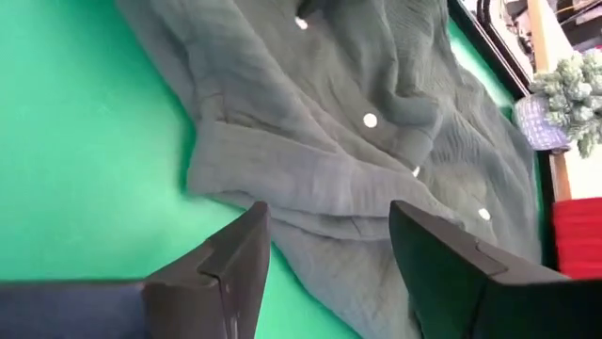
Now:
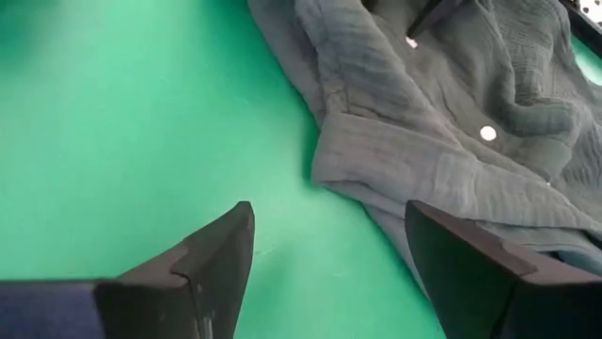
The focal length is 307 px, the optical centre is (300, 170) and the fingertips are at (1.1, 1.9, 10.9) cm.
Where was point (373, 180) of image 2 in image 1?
[253, 189]
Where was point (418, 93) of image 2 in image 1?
[296, 102]
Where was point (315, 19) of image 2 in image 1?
[179, 17]
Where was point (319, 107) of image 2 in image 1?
[195, 110]
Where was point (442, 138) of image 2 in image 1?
[320, 145]
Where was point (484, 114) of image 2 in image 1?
[368, 101]
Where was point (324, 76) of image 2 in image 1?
[197, 77]
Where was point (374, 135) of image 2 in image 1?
[252, 144]
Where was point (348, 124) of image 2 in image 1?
[224, 134]
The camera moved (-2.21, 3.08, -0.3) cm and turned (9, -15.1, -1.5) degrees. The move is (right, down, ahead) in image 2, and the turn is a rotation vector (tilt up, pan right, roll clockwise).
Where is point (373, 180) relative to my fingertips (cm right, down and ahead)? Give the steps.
Same point in image 1: (253, 189)
Lens distortion: small
With the camera's turn undone = (253, 189) rotated by (-9, 15.1, 1.5) degrees = (333, 238)
Disparity in y = 238 − 180 = 58 px
Pixels from centre = 238 − 170 = 68 px
Depth = (focal length × move down − pixels from centre × move ahead) / disparity = (307 × 3.08 − 68 × (-0.3)) / 58 = (945.56 − (-20.4)) / 58 = 965.96 / 58 = 16.7 cm
Right of the camera = (x − centre x) × depth / focal length = (373 − 300) × 16.7 / 307 = 4.0 cm
Down from the camera = (y − centre y) × depth / focal length = (180 − 170) × 16.7 / 307 = 0.5 cm
Offset = (right, down, depth) − fingertips = (4.0, 0.5, 16.7) − (1.1, 1.9, 10.9) = (2.9, -1.4, 5.8) cm
If I closed now, would that point be between the fingertips? no
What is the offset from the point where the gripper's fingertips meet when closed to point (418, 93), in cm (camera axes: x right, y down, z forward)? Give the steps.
Same point in image 1: (296, 102)
Lens distortion: small
With the camera's turn undone = (296, 102) rotated by (-9, 15.1, 1.5) degrees = (379, 151)
Disparity in y = 151 − 93 = 58 px
Pixels from centre = 151 − 170 = -19 px
Depth = (focal length × move down − pixels from centre × move ahead) / disparity = (307 × 3.08 − (-19) × (-0.3)) / 58 = (945.56 − 5.7) / 58 = 939.86 / 58 = 16.2 cm
Right of the camera = (x − centre x) × depth / focal length = (418 − 300) × 16.2 / 307 = 6.2 cm
Down from the camera = (y − centre y) × depth / focal length = (93 − 170) × 16.2 / 307 = -4.1 cm
Offset = (right, down, depth) − fingertips = (6.2, -4.1, 16.2) − (1.1, 1.9, 10.9) = (5.1, -6.0, 5.3) cm
If I closed now, would that point be between the fingertips? no
